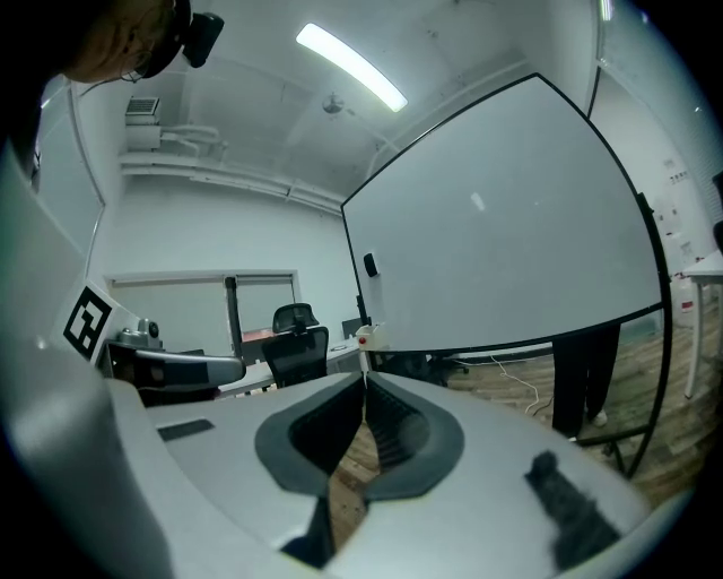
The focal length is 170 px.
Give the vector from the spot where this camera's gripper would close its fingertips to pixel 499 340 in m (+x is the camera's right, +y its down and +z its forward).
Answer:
(0.444, 0.115, 0.348)

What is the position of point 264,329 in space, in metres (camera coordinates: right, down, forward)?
(-1.184, 0.485, 1.832)

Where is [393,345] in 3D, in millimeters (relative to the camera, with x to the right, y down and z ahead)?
(135, 264, 767)

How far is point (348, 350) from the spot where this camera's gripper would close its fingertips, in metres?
1.54

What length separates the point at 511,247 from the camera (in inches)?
16.49

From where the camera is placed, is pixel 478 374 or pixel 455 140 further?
pixel 478 374

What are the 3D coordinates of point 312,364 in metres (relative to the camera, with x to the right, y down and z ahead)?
(-0.401, 0.582, 1.218)

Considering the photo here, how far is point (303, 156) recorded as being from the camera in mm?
2099

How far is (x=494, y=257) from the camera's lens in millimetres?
459

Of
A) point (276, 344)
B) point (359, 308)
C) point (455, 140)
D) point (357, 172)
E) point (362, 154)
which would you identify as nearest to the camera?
point (455, 140)

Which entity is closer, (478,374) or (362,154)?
(478,374)

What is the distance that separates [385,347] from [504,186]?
0.79 metres

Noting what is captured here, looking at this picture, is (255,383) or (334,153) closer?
(255,383)

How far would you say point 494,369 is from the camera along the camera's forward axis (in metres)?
1.65

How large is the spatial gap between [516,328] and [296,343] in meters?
1.20

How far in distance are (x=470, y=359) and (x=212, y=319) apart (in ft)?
10.46

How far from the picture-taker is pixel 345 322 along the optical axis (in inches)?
88.53

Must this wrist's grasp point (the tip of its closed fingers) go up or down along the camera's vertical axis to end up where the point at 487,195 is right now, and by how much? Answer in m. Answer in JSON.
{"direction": "up", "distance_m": 0.361}

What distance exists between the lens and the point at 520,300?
16.12 inches

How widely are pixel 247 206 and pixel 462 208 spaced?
2.37 metres

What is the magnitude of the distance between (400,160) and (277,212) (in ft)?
6.66

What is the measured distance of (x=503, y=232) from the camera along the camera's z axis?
0.43 m

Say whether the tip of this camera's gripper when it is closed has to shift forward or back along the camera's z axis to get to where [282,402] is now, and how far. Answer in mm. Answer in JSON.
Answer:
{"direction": "back", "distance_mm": 46}

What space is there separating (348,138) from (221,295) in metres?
2.67

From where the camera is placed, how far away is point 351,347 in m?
1.61

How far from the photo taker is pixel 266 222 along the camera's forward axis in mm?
1961

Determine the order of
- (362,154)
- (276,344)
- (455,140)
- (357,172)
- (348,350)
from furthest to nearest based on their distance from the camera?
(357,172) > (362,154) > (348,350) > (276,344) > (455,140)
